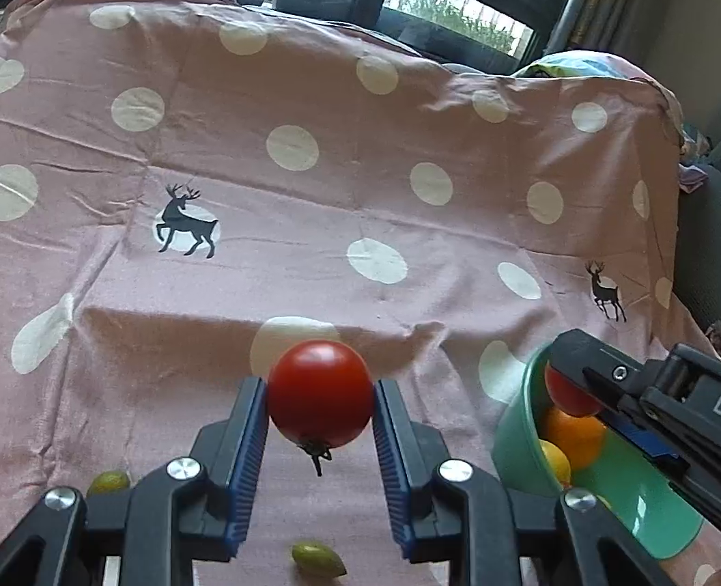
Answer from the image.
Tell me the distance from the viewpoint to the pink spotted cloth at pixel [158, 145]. 40.6 centimetres
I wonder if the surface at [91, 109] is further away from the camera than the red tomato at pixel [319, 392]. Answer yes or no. Yes
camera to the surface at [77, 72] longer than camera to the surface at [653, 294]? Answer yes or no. No
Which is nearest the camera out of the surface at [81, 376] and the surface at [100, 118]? The surface at [81, 376]
